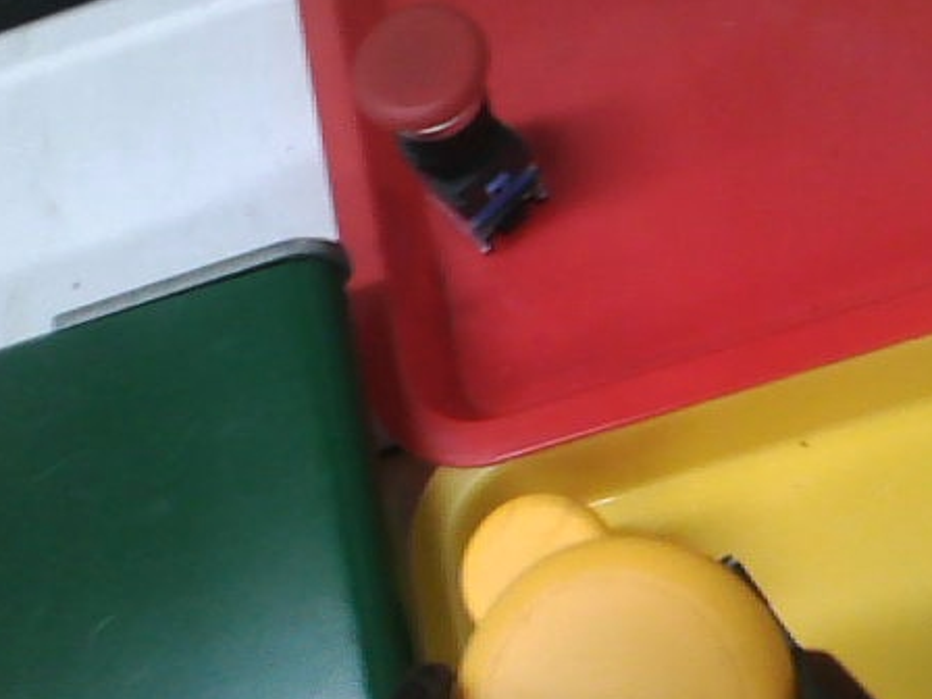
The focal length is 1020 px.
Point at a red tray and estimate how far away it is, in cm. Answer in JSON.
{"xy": [804, 175], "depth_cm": 33.9}
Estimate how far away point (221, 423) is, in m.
0.27
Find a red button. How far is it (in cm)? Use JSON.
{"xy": [421, 67], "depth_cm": 28.4}
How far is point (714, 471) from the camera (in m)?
0.32
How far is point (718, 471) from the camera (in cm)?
31.7
